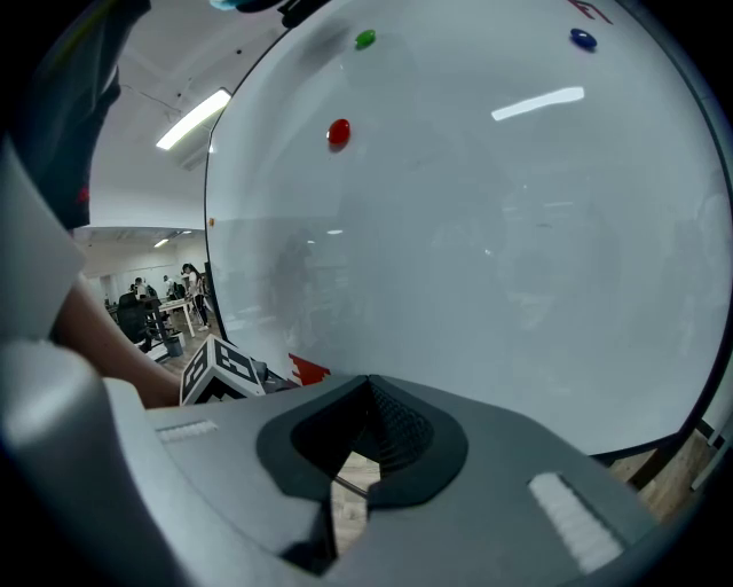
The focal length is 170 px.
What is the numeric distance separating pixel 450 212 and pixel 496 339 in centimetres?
12.0

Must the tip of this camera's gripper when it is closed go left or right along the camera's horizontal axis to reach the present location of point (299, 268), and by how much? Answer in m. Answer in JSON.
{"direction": "left", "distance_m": 0.095}

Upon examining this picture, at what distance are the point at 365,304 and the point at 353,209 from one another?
10.7 cm

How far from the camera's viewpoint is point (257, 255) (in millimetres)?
310

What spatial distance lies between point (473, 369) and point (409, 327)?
7.9 cm

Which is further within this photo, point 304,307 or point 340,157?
point 304,307

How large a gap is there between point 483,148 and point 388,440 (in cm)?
21.7

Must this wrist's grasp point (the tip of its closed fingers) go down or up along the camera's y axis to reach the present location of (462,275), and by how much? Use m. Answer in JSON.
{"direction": "up", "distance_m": 0.066}

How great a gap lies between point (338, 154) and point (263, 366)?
293 millimetres

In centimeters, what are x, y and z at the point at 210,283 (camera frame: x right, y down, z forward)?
(-62.6, -2.8, 54.5)

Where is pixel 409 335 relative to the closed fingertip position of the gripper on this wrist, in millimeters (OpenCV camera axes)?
(50, -6, 72)

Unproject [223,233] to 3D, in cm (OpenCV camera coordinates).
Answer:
(-41.9, -16.7, 40.4)

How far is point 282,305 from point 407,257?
0.241 m

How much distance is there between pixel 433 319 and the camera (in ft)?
0.528

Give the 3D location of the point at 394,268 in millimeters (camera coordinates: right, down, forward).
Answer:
(26, -22, 170)

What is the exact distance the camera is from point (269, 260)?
288 mm

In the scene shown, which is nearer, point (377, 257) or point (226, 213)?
point (377, 257)

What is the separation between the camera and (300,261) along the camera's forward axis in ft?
0.794

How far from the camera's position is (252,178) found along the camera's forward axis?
0.905ft

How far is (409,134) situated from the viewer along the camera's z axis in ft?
0.425

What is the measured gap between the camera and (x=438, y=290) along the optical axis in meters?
0.153

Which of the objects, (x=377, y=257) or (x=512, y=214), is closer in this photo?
(x=512, y=214)

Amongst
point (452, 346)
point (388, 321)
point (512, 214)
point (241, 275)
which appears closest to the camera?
point (512, 214)

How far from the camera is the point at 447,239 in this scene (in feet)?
0.456

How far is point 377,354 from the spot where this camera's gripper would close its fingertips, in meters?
0.104

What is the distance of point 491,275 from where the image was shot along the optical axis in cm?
12.6

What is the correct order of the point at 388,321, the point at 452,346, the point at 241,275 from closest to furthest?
1. the point at 452,346
2. the point at 388,321
3. the point at 241,275
